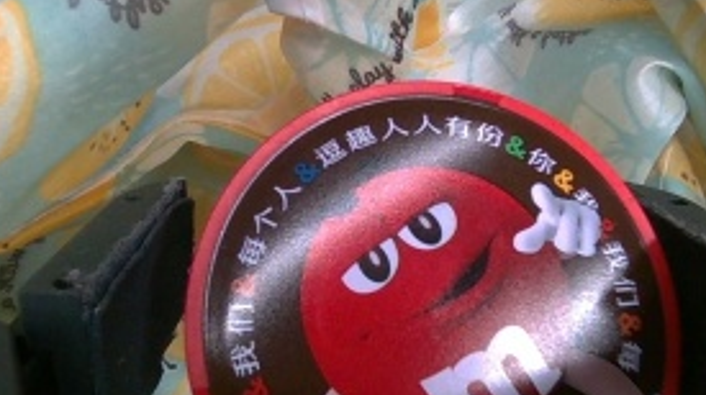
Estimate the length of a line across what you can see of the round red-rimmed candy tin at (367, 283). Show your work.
Real span ≈ 5.7 cm
Edge pixels: (191, 283), (668, 283)
Span in pixels = 668 - 191 = 477 px
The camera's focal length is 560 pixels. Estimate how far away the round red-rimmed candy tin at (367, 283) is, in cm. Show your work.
Depth = focal length * real span / span in pixels = 560 * 5.7 / 477 = 6.7 cm
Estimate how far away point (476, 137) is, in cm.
7.6
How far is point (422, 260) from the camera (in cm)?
7.0
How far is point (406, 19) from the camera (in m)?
0.103
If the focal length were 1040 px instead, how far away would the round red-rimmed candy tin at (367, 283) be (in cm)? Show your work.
Depth = focal length * real span / span in pixels = 1040 * 5.7 / 477 = 12.4 cm
